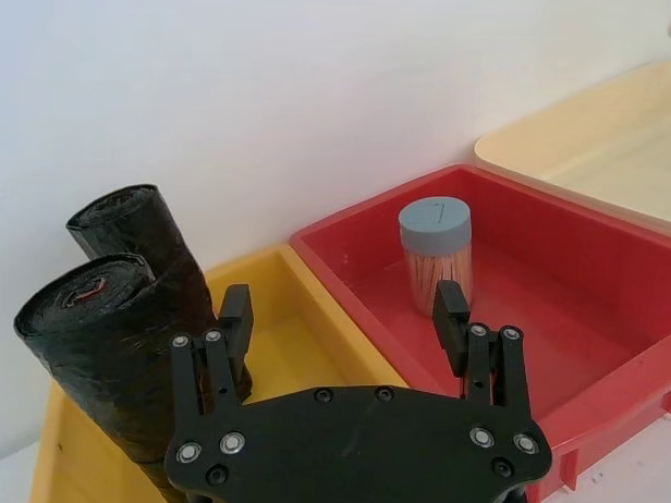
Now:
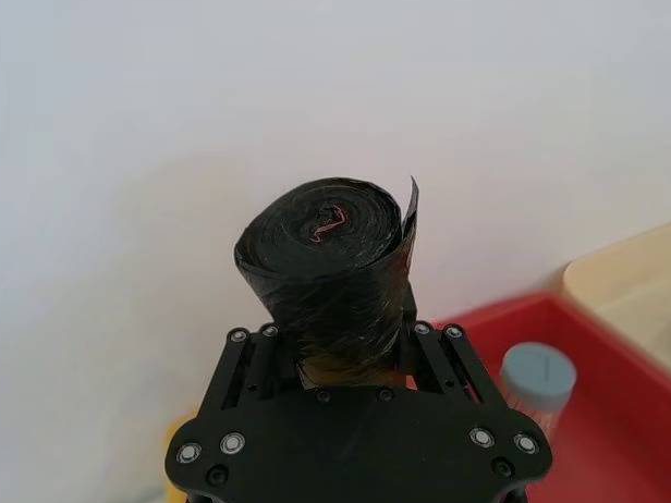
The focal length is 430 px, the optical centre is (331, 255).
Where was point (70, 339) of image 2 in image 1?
out of view
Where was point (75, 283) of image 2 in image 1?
out of view
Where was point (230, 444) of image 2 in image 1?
on the gripper
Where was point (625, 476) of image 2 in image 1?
[544, 313]
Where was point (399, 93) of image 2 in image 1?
out of view
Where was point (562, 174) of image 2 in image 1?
[441, 33]
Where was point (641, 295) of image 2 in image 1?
[570, 171]
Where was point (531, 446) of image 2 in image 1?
on the gripper
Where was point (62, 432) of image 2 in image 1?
out of view
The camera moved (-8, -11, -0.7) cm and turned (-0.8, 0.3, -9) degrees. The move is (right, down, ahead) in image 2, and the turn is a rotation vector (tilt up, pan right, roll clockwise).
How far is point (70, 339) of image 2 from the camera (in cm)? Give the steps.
In image 1: out of view, so can't triangulate
Estimated depth ≈ 26.0 cm
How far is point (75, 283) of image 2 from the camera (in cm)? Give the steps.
In image 1: out of view, so can't triangulate
Estimated depth ≈ 24.4 cm
